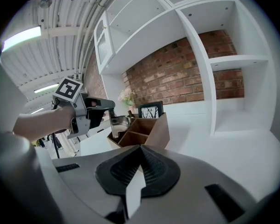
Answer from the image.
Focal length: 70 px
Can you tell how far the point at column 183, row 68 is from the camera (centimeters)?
about 39.7 centimeters
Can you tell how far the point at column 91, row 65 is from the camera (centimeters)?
about 153.8 centimeters
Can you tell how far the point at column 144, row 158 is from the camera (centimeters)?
about 9.0 centimeters
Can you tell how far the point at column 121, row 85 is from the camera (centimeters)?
about 71.9 centimeters
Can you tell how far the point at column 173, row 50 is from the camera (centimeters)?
about 38.4 centimeters
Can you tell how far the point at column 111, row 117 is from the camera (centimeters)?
about 23.6 centimeters
